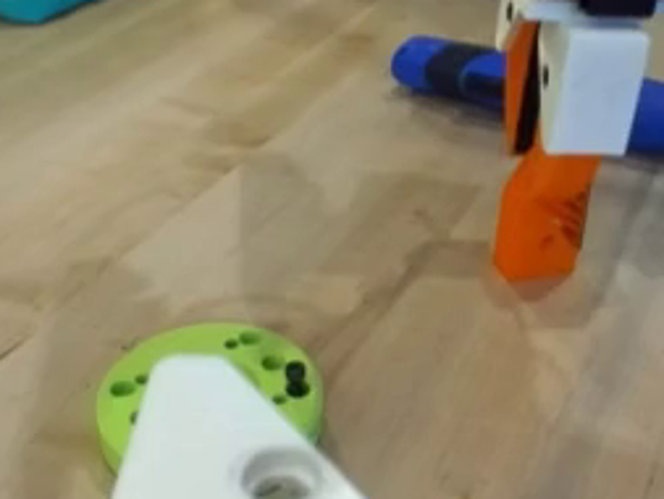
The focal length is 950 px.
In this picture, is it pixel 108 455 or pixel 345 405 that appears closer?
pixel 108 455

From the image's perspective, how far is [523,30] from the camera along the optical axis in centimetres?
42.2

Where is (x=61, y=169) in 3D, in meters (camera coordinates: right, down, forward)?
(-0.154, -0.046, 0.564)

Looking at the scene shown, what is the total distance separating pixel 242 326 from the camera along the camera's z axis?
1.350 feet

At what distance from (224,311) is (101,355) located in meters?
0.060

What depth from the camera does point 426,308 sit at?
1.510 ft

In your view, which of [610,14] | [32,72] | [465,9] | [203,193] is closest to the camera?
[610,14]

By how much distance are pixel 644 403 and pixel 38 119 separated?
0.406m

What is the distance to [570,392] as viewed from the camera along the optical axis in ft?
1.352

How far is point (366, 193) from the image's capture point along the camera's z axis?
547 millimetres

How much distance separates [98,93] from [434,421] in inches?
14.23

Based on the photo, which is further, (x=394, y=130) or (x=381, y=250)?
(x=394, y=130)

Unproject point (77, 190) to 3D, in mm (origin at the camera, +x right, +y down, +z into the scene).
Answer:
(-141, -33, 545)

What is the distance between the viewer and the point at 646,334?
0.445 meters

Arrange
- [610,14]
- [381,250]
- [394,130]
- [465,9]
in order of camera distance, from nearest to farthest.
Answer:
[610,14], [381,250], [394,130], [465,9]

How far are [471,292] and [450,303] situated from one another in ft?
0.045

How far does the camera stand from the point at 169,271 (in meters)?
0.483

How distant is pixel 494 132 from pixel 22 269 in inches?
11.78

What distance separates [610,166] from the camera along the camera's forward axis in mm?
578

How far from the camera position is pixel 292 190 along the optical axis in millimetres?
548

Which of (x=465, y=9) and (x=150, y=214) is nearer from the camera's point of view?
(x=150, y=214)

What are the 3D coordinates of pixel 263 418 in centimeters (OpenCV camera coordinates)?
(-0.8, 2.1, 11.8)

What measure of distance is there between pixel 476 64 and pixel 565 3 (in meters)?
0.266
